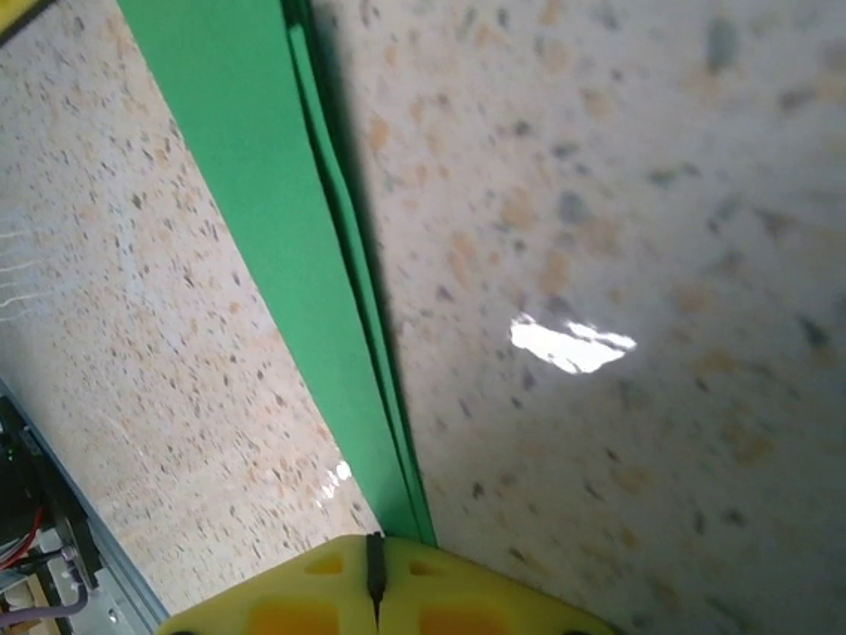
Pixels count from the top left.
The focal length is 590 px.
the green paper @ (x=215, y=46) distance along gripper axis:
2.3 centimetres
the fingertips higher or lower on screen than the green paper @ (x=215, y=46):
lower
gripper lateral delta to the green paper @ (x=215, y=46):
left: 2.3 centimetres
